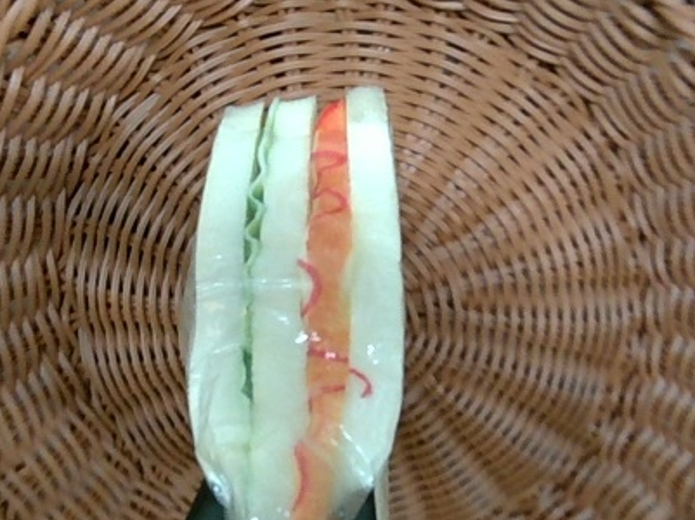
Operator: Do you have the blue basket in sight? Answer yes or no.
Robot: no
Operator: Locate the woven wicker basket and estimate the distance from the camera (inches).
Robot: (616, 207), 9.5 inches
